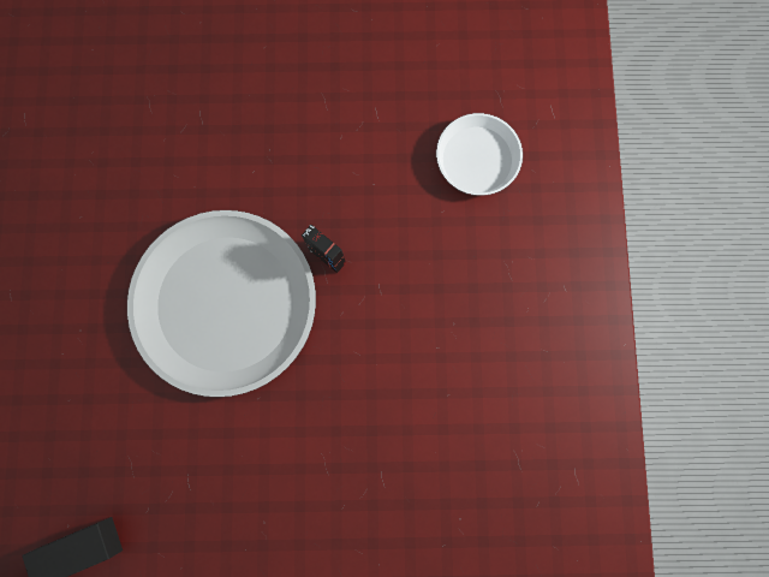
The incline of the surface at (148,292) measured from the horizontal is 35°.
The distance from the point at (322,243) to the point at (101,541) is 28.2 centimetres.
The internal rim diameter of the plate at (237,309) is 14.5 centimetres.
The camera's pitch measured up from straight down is 9°.
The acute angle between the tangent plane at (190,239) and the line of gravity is 58°.
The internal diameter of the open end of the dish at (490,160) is 7.0 centimetres.
